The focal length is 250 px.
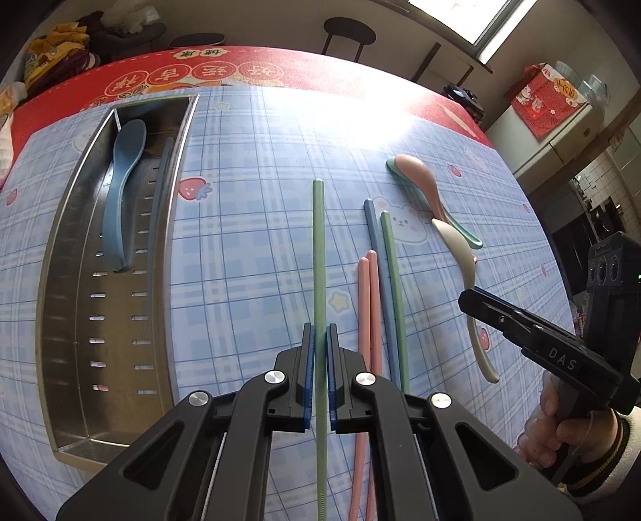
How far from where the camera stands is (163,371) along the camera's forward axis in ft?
0.29

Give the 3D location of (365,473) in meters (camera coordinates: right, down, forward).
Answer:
(0.033, 0.147, 0.127)

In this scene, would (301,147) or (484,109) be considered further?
(484,109)

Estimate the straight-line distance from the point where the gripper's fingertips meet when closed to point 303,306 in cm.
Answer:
3.7

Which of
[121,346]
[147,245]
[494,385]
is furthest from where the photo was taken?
[494,385]

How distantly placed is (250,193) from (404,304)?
153 mm

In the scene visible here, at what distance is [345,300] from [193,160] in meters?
0.17

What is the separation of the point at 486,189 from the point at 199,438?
0.47 m

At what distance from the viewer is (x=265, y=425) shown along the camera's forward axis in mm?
61

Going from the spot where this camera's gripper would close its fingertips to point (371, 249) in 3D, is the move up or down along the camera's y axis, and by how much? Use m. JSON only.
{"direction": "up", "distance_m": 0.049}

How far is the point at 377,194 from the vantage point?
0.762 ft

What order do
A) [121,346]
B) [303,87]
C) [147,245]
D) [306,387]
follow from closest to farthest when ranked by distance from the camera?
[306,387], [121,346], [147,245], [303,87]

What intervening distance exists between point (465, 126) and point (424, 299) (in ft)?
1.72

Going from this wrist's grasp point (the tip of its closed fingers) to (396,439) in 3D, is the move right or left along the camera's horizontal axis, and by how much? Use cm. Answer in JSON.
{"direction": "right", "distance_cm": 2.1}

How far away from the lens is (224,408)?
68mm

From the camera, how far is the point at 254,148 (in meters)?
0.21

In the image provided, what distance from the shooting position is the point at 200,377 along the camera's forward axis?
0.413 ft

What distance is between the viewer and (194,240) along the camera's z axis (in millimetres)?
158

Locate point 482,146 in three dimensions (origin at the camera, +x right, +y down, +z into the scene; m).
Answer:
(0.384, -0.282, 0.435)

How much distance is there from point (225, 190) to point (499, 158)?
63.1cm

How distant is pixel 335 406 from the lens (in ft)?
0.23

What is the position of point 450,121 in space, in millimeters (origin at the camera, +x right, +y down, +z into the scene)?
(295, -323, 424)

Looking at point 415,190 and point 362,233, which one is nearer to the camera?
point 362,233

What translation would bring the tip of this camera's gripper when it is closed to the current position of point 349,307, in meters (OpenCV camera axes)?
(0.022, -0.006, 0.044)

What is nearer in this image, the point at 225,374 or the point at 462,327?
the point at 225,374

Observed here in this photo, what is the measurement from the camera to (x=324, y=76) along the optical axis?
12.78 inches

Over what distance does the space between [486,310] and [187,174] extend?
253 millimetres
